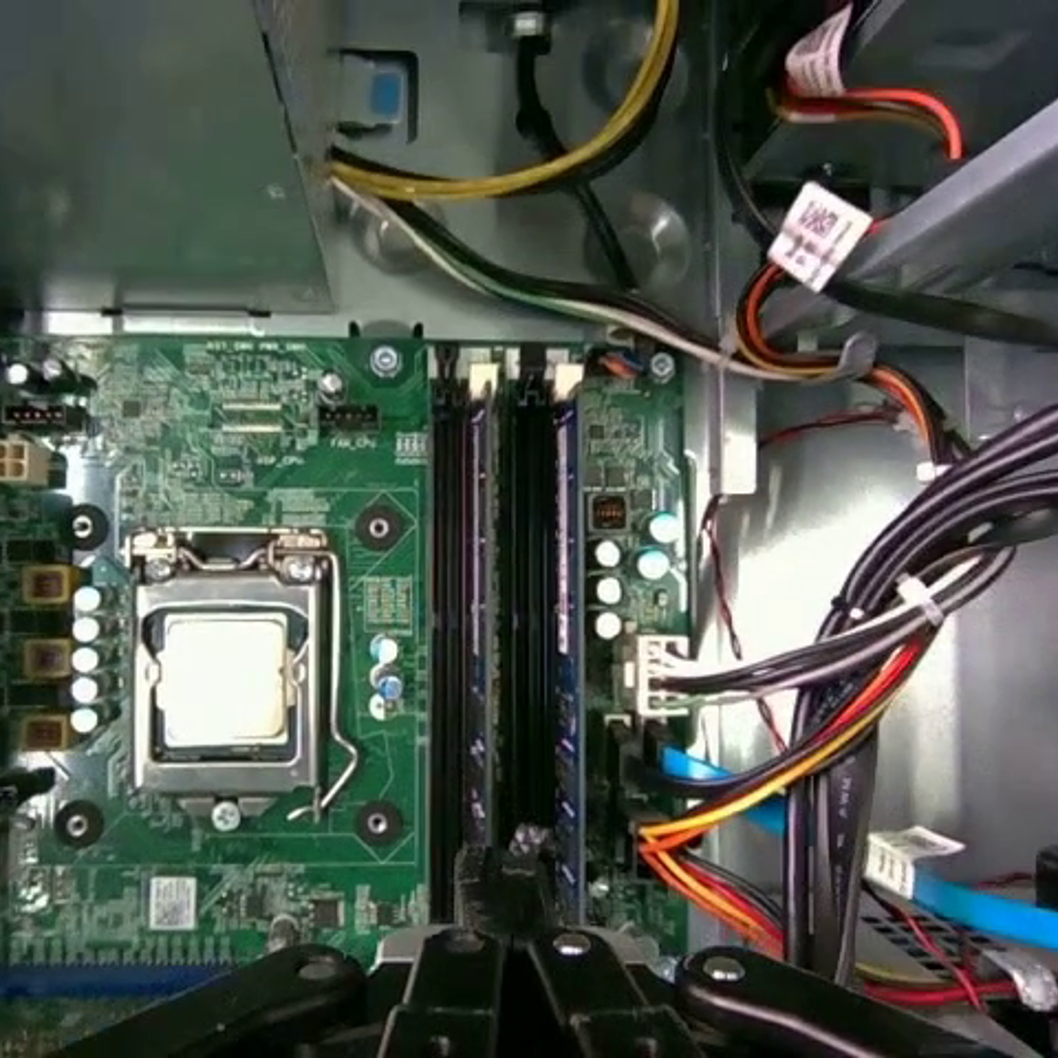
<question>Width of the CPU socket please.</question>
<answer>0.046 m.</answer>
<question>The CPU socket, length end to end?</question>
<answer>0.065 m.</answer>
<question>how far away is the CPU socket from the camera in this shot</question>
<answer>0.216 m.</answer>
